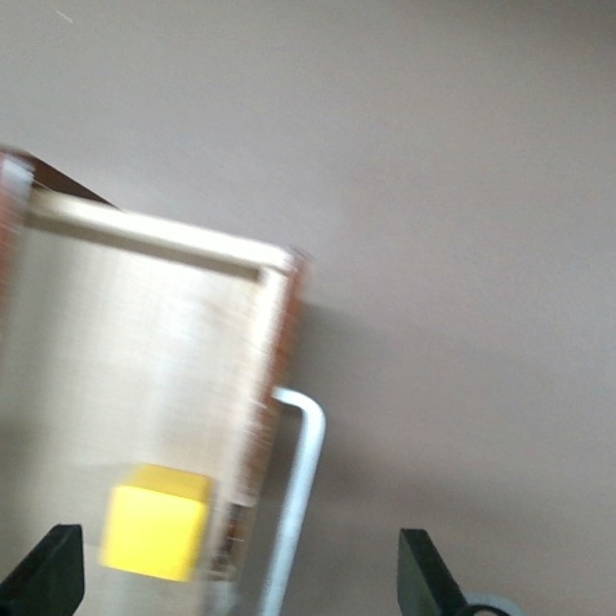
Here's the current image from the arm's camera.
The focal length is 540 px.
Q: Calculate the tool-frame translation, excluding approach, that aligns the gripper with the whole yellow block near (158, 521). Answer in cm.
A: left 5.7; down 5.5
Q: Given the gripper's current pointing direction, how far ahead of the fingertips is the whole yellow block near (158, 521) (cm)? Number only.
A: 13.6
